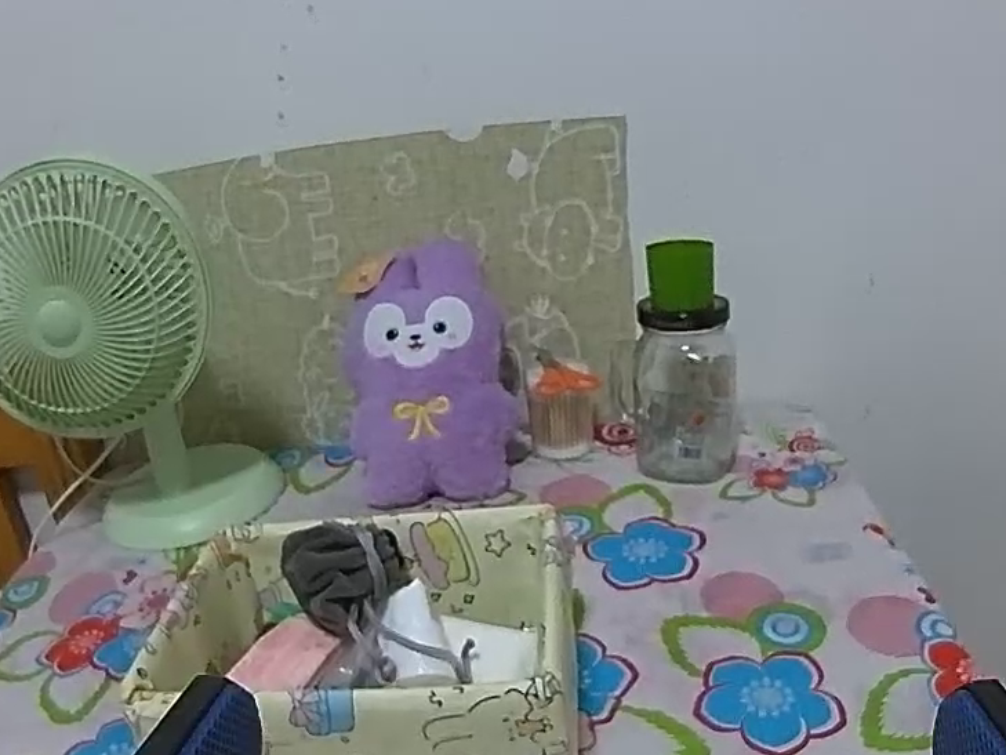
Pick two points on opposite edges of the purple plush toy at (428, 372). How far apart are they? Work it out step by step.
Real size ≈ 12.5 cm
Edges: (349, 380), (499, 365)
Size in pixels = √((499 − 349)² + (380 − 365)²) = 151 px
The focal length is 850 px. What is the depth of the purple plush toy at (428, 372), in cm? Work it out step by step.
Depth = focal length × real size / size in pixels = 850 × 12.5 / 151 = 70.4 cm
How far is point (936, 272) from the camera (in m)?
0.76
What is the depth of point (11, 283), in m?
0.49
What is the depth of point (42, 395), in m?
0.53
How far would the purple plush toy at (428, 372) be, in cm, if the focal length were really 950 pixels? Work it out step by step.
Depth = focal length × real size / size in pixels = 950 × 12.5 / 151 = 78.6 cm
